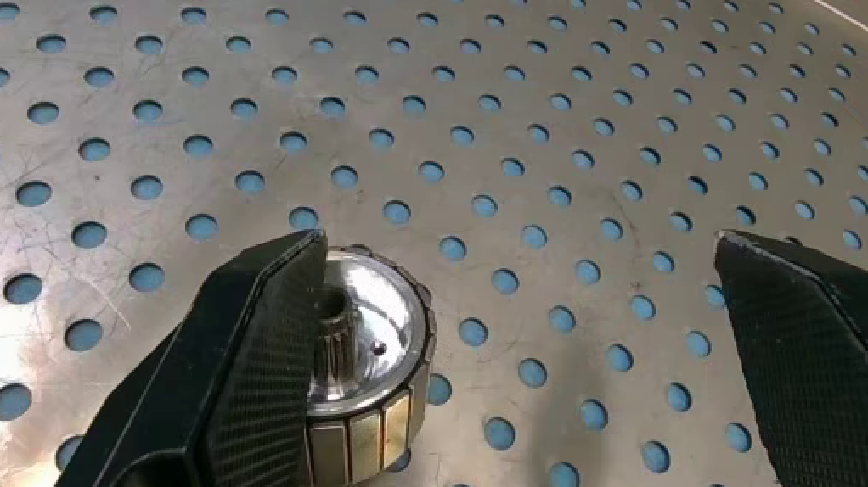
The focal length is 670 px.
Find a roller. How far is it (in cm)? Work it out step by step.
Position in the image: (362, 367)
Edges: (355, 485), (385, 259)
Span in pixels = sqrt((385 - 355)^2 + (485 - 259)^2) = 228 px
Real span ≈ 4.0 cm
Depth = focal length * real span / span in pixels = 670 * 4.0 / 228 = 11.8 cm
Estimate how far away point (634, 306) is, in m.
0.160
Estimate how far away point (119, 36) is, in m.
0.166
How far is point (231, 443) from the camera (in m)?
0.065
